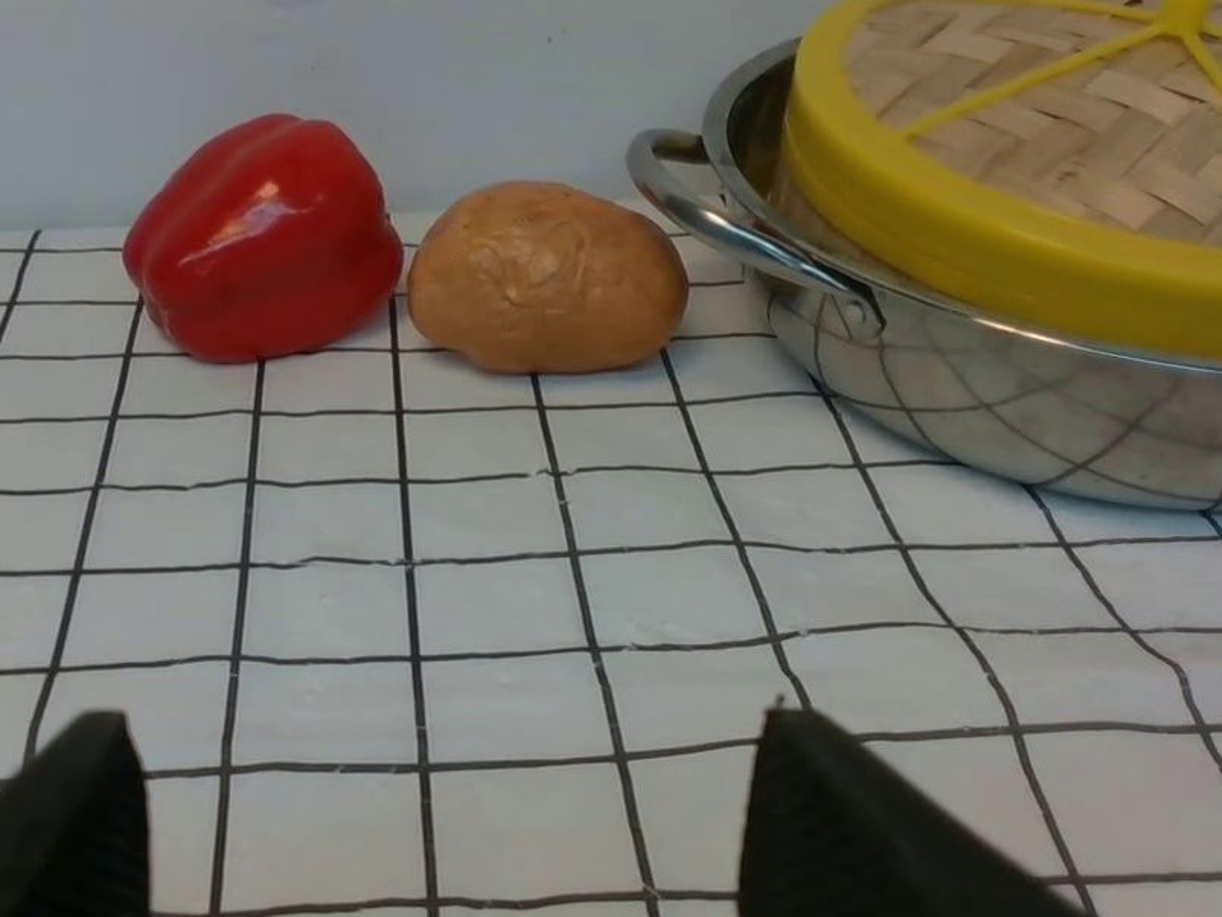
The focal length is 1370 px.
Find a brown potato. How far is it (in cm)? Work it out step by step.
Pixel: (547, 277)
Edges: (407, 278), (687, 278)
Size in pixels = 687 - 407 = 280 px
True size ≈ 9.2 cm
Distance from the camera = focal length × true size / size in pixels = 1370 × 9.2 / 280 = 45.0 cm
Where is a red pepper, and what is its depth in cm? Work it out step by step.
Pixel: (264, 236)
Edges: (143, 302), (381, 188)
Size in pixels = √((381 - 143)² + (302 - 188)²) = 264 px
True size ≈ 8.9 cm
Distance from the camera = focal length × true size / size in pixels = 1370 × 8.9 / 264 = 46.2 cm
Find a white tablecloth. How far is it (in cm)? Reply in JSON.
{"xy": [413, 602], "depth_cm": 37.8}
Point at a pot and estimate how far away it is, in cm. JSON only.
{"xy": [960, 370], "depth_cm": 39.9}
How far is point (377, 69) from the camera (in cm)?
54.0
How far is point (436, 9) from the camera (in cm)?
52.8
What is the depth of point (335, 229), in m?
0.457
